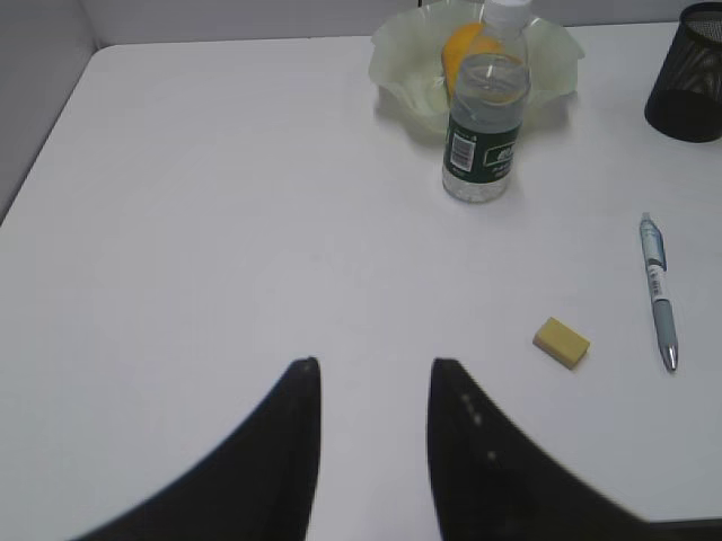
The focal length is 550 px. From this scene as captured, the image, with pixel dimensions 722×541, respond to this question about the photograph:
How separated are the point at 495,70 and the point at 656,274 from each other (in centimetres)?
19.6

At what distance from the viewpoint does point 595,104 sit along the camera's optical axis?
1.902 feet

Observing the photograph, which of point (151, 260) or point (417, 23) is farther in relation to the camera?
point (417, 23)

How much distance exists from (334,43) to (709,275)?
1.555ft

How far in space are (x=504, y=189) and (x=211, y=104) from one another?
1.066 feet

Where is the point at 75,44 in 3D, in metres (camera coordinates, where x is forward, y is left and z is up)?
(0.628, 0.321, 0.232)

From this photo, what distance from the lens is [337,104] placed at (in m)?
0.60

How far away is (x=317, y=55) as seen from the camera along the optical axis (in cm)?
66.0

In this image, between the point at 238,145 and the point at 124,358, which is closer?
the point at 124,358

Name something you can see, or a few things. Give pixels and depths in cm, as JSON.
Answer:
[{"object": "eraser", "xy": [562, 343], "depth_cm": 38.5}, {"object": "bottle", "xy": [486, 124], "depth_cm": 42.8}, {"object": "plate", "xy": [399, 68], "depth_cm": 59.2}, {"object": "blue pen", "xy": [657, 290], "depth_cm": 41.5}]

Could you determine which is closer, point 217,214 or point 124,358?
point 124,358

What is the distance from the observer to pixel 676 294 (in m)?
0.42

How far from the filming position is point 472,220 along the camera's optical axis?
18.81 inches

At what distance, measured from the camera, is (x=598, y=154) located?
1.728 ft

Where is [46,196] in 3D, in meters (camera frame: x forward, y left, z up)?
(0.513, 0.288, 0.050)

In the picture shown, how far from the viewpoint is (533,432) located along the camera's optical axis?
355 mm

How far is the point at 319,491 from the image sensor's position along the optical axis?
335mm

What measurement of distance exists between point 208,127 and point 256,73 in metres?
0.11
